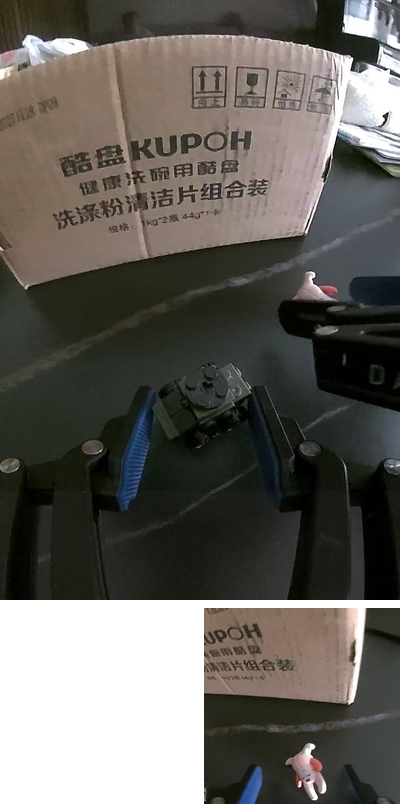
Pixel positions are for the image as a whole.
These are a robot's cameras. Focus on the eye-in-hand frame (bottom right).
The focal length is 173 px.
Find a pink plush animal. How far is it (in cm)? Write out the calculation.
Pixel: (308, 773)
Edge pixels: (299, 752), (321, 794)
Size in the image = sqrt((321 - 299)^2 + (794 - 752)^2) = 47 px
True size ≈ 3.7 cm
Distance from the camera = focal length * true size / size in the image = 173 * 3.7 / 47 = 13.6 cm
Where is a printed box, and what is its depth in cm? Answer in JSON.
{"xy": [260, 631], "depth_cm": 9.9}
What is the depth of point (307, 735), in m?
0.16
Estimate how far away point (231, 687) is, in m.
0.17
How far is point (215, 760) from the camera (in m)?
0.16
